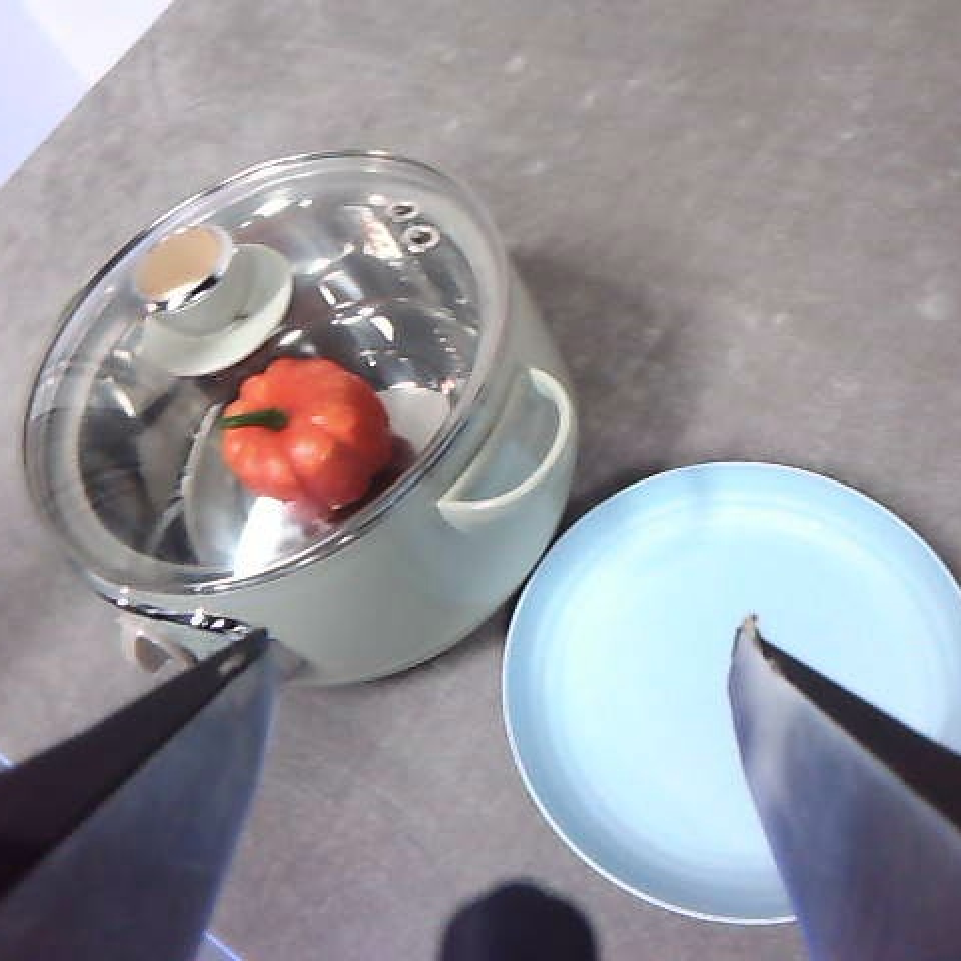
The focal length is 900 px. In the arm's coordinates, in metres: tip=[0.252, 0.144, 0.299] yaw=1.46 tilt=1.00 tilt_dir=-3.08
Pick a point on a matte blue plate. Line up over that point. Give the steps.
Matte blue plate: at (649, 671)
Where the gripper would land: (681, 940)
Error right in the image ~ -0.001 m
Error up in the image ~ 0.110 m
Image right, in the arm's axes = (cos(yaw), sin(yaw)) = (cos(1.46), sin(1.46)) = (0.111, 0.994)
Image up, in the arm's axes = (-sin(yaw), cos(yaw)) = (-0.994, 0.111)
Move = error right * image right + error up * image up = -0.001 * (0.111, 0.994) + 0.110 * (-0.994, 0.111) = (-0.109, 0.011) m
New position = tip + move = (0.252, 0.144) + (-0.109, 0.011) = (0.143, 0.155) m
Length of the move = sqrt((-0.109)**2 + 0.011**2) = 0.110 m
Already lined up (within 0.02 m)? 0.110 >= 0.02, so no
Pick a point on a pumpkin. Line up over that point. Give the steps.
Pumpkin: at (309, 433)
Where the gripper would land: (681, 940)
Error right in the image ~ -0.137 m
Error up in the image ~ 0.196 m
Image right, in the arm's axes = (cos(yaw), sin(yaw)) = (cos(1.46), sin(1.46)) = (0.111, 0.994)
Image up, in the arm's axes = (-sin(yaw), cos(yaw)) = (-0.994, 0.111)
Move = error right * image right + error up * image up = -0.137 * (0.111, 0.994) + 0.196 * (-0.994, 0.111) = (-0.210, -0.114) m
New position = tip + move = (0.252, 0.144) + (-0.210, -0.114) = (0.042, 0.030) m
Length of the move = sqrt((-0.210)**2 + (-0.114)**2) = 0.239 m
Already lined up (within 0.02 m)? 0.239 >= 0.02, so no
